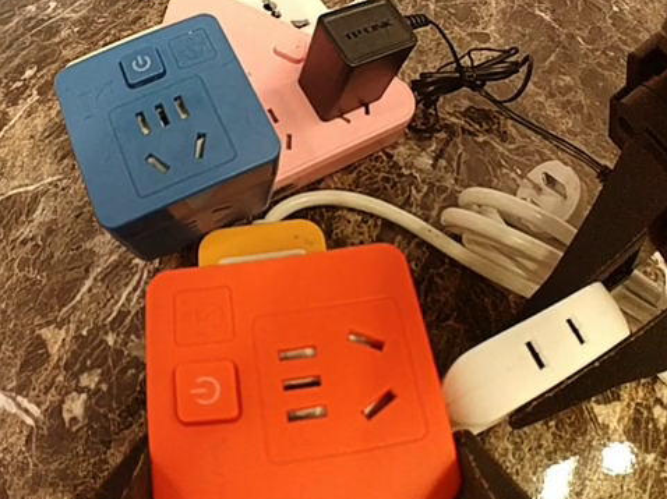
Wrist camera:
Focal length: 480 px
Prompt: How far must the end effector travel sideways and vertically to aim directly at the blue cube socket at 173,137?
Response: left 3.9 centimeters / up 5.1 centimeters

Prompt: What two moves in the plane at right angles to the fingers would put the TCP in line with the black adapter at 362,41?
Response: right 2.0 centimeters / up 7.5 centimeters

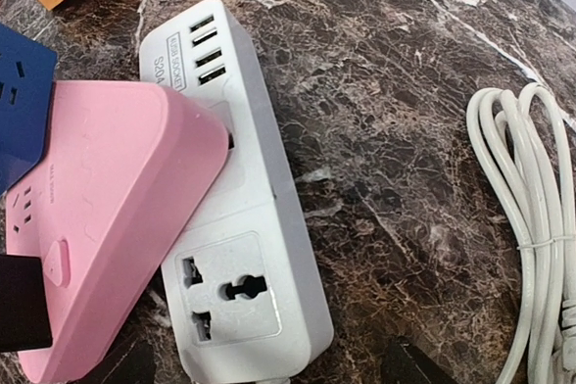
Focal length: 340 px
Prompt: How far must the end effector travel sideways and vertically to aim directly at the blue cube adapter at 8,67?
Response: left 10.5 centimeters / up 8.6 centimeters

Prompt: What two moves in the plane at right angles to the fingers would put the TCP in line with the white power strip at 250,312?
Response: left 0.6 centimeters / up 0.9 centimeters

